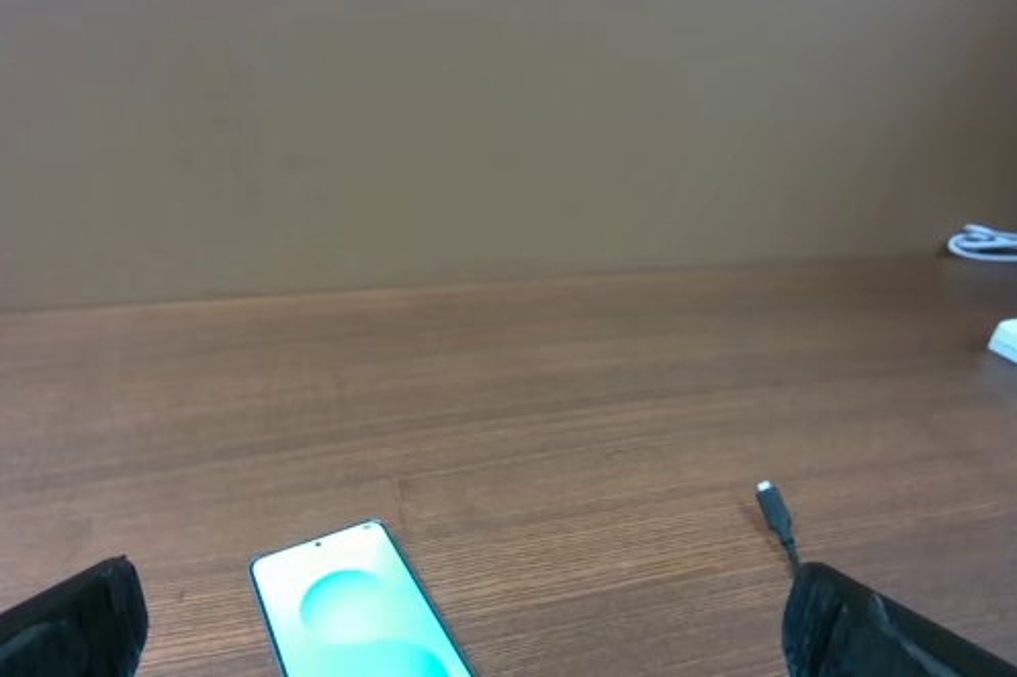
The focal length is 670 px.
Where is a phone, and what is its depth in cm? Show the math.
Position in the image: (373, 663)
Edges: (283, 672), (440, 620)
Size in pixels = √((440 − 283)² + (672 − 620)²) = 165 px
Physical size ≈ 6.8 cm
Depth = focal length × physical size ÷ size in pixels = 670 × 6.8 ÷ 165 = 27.6 cm
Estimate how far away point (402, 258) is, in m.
0.628
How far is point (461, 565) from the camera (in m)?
0.333
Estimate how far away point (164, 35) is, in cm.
49.4
